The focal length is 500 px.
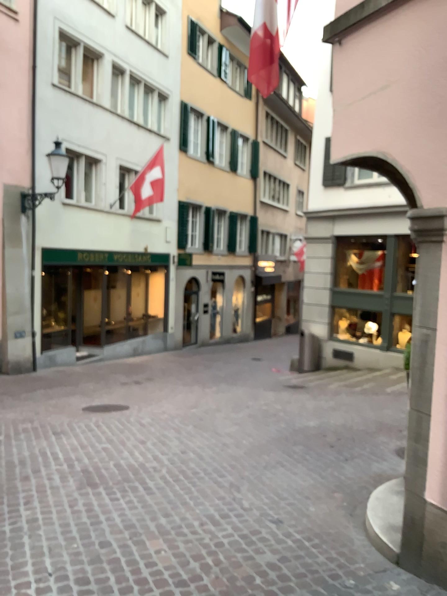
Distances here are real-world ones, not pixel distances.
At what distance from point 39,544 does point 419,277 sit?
9.70ft

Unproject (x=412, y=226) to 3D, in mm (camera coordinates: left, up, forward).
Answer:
(-1124, 422, 3020)

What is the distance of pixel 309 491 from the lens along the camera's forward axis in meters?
4.37

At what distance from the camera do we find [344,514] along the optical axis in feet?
12.9

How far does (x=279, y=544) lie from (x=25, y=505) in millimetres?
1920

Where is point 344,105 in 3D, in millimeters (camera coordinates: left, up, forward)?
(-891, 1420, 3740)

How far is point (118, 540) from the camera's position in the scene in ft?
11.1

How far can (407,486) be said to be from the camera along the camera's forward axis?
3.15m

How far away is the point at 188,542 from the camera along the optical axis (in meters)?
3.40

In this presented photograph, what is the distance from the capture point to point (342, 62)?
12.4 ft

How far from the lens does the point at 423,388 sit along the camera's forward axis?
302 centimetres

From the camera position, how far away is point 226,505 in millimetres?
4000

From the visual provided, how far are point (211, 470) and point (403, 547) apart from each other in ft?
6.37

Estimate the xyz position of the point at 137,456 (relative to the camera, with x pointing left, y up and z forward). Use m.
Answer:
(0.86, -1.58, 4.97)

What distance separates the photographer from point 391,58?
3.30 metres

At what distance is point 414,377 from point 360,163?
1.50 meters

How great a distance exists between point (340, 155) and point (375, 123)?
34cm
